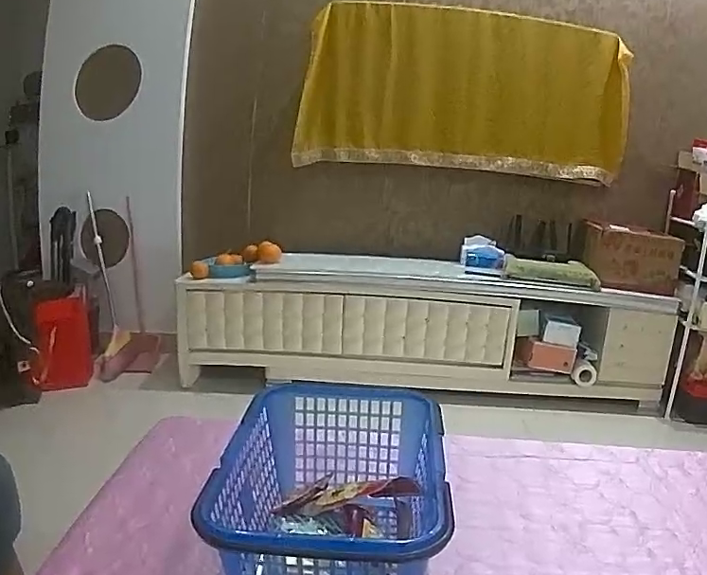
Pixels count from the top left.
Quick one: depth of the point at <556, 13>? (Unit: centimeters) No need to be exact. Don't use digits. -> one hundred ninety-three centimetres
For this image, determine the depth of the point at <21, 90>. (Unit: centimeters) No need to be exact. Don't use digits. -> two hundred ninety-five centimetres
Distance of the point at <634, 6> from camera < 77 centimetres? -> no
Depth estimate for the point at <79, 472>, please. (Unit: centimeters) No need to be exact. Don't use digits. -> one hundred forty-three centimetres
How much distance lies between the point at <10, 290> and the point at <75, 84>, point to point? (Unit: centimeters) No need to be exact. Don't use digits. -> eighty-six centimetres
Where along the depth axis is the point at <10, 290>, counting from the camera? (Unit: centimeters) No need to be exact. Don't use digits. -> one hundred eighty-two centimetres
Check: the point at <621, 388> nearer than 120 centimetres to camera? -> no
